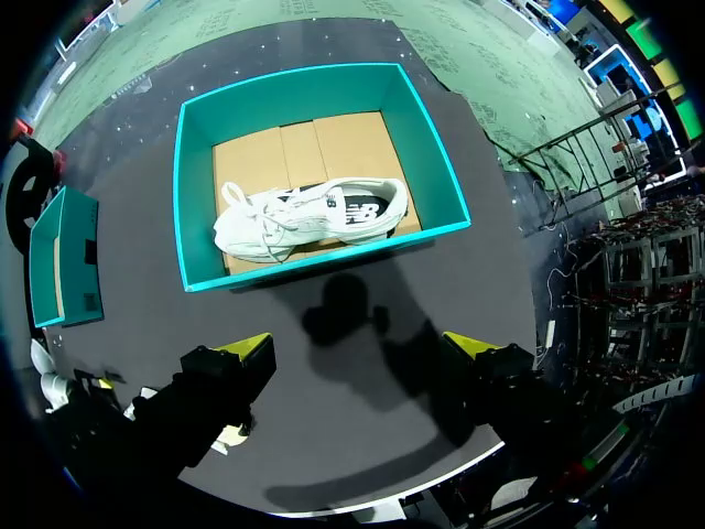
Would you say the white sneaker seen at column 312, row 216 lies more than 0.1 m from where the camera is?
Answer: yes
Which has more distance from the camera: the surface at column 193, row 325 or the surface at column 487, row 170?
Answer: the surface at column 487, row 170
Please tell me the depth of the surface at column 396, row 183 as seen from the camera.
Answer: 0.274 m
Is the surface at column 356, row 166 more in the foreground than the surface at column 360, row 235?
Answer: no
Calculate the distance from the surface at column 356, row 166 to the white sneaker seen at column 312, row 216.
Answer: 0.177 m
What distance separates the surface at column 201, row 227 from the camera?
Answer: 0.283 m
